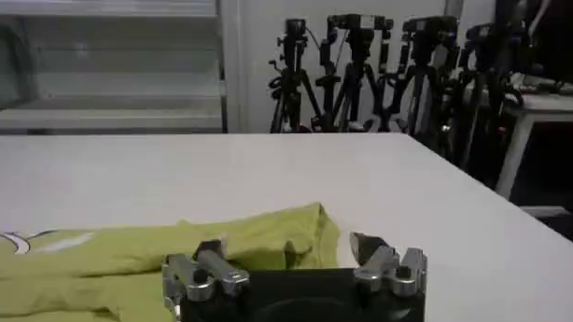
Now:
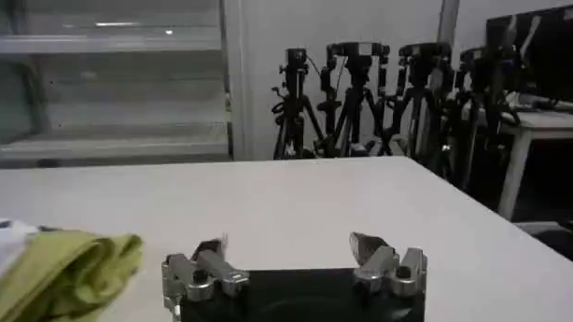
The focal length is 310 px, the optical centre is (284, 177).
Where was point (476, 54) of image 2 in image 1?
[483, 31]
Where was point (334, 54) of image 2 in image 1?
[335, 26]
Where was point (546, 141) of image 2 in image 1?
[548, 123]
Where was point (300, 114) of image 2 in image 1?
[298, 89]
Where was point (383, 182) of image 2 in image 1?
[380, 159]
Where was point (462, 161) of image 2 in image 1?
[461, 142]
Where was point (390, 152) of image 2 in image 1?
[390, 132]
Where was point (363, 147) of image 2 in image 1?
[361, 126]
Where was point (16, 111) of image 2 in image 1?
[2, 78]
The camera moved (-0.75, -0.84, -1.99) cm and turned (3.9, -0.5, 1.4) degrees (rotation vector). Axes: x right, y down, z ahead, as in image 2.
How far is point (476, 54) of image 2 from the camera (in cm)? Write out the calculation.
In image 1: (483, 31)
Lens distortion: small
Without the rotation = (483, 31) rotated by (-3.9, 0.5, -1.4) degrees = (478, 51)
Parallax in y = 51 - 54 = -3 px, too small to triangulate
Depth ~ 128.5 cm
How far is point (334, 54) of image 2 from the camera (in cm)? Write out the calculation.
In image 1: (335, 26)
Lens distortion: small
Without the rotation = (335, 26) rotated by (-3.9, 0.5, -1.4) degrees = (333, 50)
Parallax in y = 50 - 54 = -4 px, too small to triangulate
Depth ~ 120.5 cm
